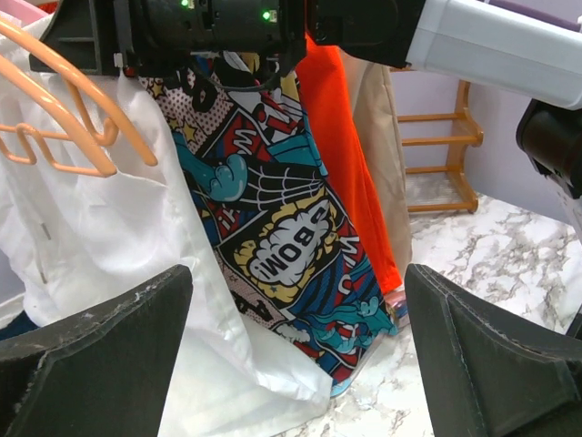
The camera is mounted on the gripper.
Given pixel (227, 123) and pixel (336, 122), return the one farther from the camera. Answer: pixel (336, 122)
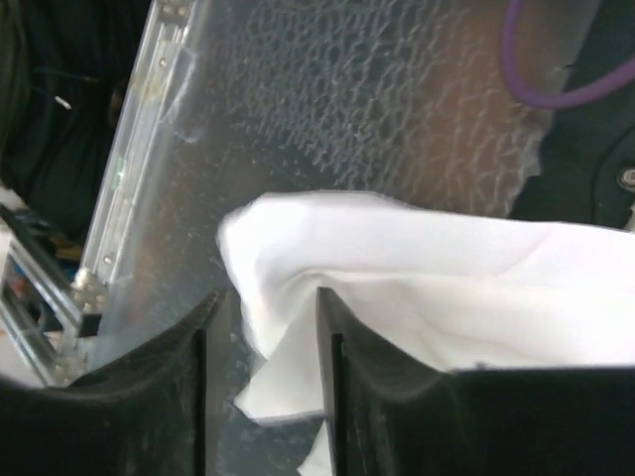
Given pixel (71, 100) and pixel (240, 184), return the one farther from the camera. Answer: pixel (71, 100)
